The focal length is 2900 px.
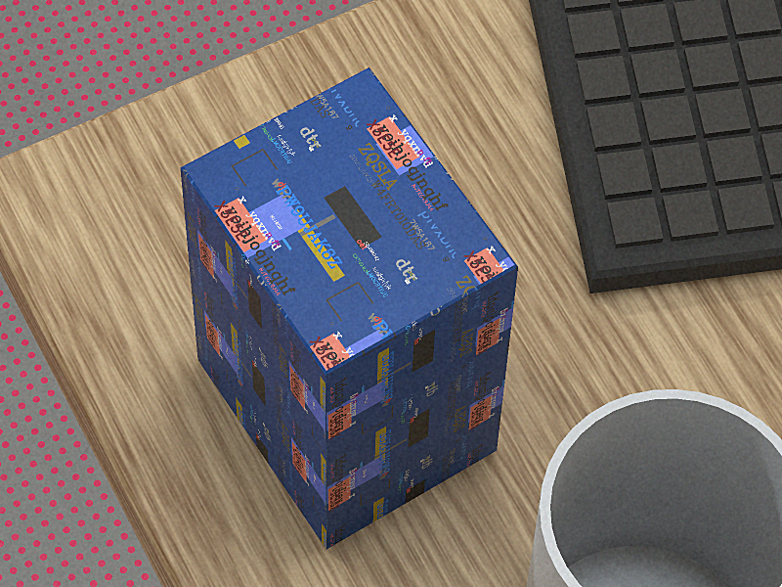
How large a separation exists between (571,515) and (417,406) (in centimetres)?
5.8

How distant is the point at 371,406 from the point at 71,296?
0.515ft

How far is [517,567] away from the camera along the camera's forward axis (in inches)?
36.61

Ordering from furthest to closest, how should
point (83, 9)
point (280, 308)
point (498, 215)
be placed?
point (83, 9) > point (498, 215) > point (280, 308)

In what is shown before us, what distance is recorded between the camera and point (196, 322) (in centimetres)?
93.5

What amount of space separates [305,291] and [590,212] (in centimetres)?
17.3

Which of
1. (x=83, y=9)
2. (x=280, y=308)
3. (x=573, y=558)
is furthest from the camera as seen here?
(x=83, y=9)

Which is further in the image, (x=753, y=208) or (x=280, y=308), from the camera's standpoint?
(x=753, y=208)

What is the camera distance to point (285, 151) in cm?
85.4

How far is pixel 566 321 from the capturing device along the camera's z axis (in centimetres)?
97.2

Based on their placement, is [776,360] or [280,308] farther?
[776,360]

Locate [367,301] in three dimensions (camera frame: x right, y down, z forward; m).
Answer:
(-0.007, 0.002, 0.831)

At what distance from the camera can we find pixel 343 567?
0.929 m

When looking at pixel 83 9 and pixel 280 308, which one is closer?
pixel 280 308

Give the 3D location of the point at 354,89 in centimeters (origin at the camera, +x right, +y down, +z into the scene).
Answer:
(-1.1, -6.1, 86.4)

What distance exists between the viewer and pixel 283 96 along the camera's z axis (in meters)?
1.012

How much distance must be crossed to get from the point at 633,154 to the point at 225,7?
0.992 meters

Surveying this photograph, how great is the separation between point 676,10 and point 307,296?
0.789 feet

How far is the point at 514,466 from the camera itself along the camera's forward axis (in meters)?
0.947

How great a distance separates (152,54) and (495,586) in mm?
1050

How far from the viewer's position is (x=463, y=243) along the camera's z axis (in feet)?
2.757

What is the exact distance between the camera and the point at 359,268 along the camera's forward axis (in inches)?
32.90

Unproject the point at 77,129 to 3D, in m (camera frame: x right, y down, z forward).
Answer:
(-0.109, -0.057, 1.004)
